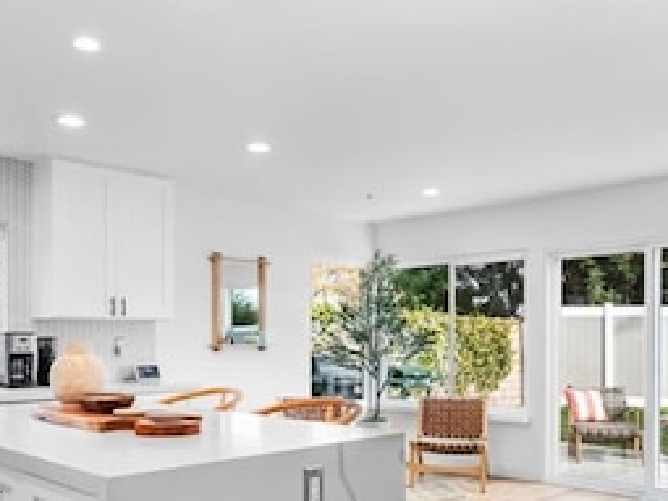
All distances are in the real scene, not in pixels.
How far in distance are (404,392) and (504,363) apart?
124 centimetres

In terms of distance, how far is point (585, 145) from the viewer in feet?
15.2

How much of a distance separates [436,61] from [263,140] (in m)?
1.60

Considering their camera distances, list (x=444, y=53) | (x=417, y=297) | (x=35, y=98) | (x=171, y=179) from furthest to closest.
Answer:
(x=417, y=297) → (x=171, y=179) → (x=35, y=98) → (x=444, y=53)

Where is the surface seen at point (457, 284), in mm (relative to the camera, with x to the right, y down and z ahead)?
(1221, 369, 7104)

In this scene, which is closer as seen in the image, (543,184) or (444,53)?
(444,53)

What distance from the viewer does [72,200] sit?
5.07m

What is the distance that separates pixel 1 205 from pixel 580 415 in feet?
15.9

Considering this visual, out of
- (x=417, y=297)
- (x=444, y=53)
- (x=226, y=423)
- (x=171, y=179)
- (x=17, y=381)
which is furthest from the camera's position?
(x=417, y=297)

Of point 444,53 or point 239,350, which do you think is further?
point 239,350

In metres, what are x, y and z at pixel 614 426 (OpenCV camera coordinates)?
(2.35, 1.49, 5.85)

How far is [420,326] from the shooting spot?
7263 millimetres

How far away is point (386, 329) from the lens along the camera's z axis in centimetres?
704

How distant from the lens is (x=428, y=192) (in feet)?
20.1

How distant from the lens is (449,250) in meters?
7.12

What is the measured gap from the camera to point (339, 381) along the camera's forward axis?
7365 mm

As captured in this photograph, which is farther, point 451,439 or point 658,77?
point 451,439

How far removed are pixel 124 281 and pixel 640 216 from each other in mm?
3998

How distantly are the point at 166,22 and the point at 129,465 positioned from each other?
1.93m

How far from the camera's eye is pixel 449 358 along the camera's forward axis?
7.05 metres

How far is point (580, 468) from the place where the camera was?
6026 mm

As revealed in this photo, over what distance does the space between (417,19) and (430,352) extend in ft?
15.3

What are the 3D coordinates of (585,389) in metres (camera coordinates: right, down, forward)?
(2.18, 1.22, 6.10)
